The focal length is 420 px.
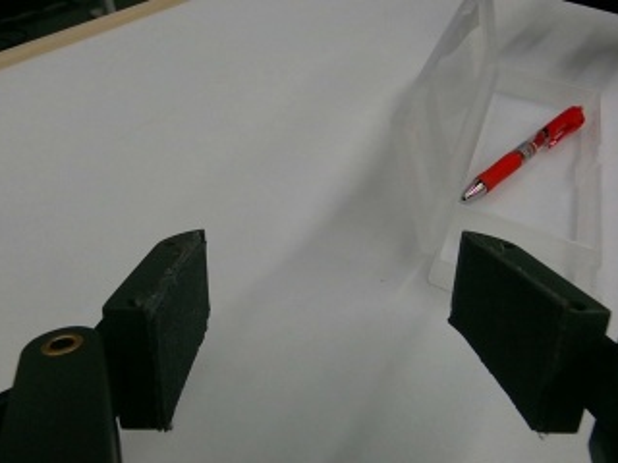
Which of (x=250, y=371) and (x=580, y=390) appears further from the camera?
(x=250, y=371)

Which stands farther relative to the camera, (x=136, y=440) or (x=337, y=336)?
(x=337, y=336)

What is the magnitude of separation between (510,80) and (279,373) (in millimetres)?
304

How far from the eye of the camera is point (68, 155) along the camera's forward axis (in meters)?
0.268

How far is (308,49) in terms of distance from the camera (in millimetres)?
382

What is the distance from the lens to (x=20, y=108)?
0.302m

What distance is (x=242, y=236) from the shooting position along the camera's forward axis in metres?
0.227

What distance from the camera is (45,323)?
0.187 metres

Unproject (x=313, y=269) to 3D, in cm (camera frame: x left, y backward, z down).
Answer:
(-0.2, -21.4, 1.9)

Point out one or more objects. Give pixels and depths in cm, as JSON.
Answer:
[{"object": "pen", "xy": [524, 151], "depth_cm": 26.6}]

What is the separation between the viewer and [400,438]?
6.32 inches

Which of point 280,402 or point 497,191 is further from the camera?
point 497,191

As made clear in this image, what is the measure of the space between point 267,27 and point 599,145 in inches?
12.03

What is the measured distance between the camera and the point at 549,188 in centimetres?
26.2

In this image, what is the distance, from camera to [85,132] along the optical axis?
0.938ft

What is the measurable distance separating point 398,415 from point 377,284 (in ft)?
0.207

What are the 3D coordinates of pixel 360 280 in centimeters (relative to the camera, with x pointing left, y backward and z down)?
(-2.5, -21.0, 2.5)

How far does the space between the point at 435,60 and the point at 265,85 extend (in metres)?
0.173
